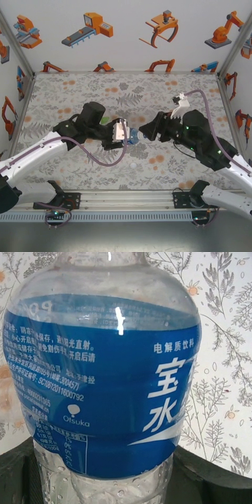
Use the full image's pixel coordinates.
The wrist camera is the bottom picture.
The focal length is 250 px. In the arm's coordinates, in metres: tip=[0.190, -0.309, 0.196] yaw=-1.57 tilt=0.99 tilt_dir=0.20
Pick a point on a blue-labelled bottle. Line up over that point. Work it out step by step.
Blue-labelled bottle: pixel (102, 390)
Where the gripper would land: (143, 428)
Error right in the picture ≈ 0.027 m (measured in the arm's xy plane; from this camera angle, the point appears left of the landing spot)
Error up in the picture ≈ 0.014 m
Picture right, in the arm's axes = (cos(yaw), sin(yaw)) = (cos(-1.57), sin(-1.57)) = (0.001, -1.000)
Picture up, in the arm's axes = (-sin(yaw), cos(yaw)) = (1.000, 0.001)
Move = error right × picture right + error up × picture up = 0.027 × (0.001, -1.000) + 0.014 × (1.000, 0.001) = (0.014, -0.027) m
Goal = tip + move = (0.190, -0.309) + (0.014, -0.027) = (0.204, -0.336) m
Length of the move = √(0.014² + (-0.027)²) = 0.030 m
Lined up already (within 0.02 m)? 0.030 ≥ 0.02, so no
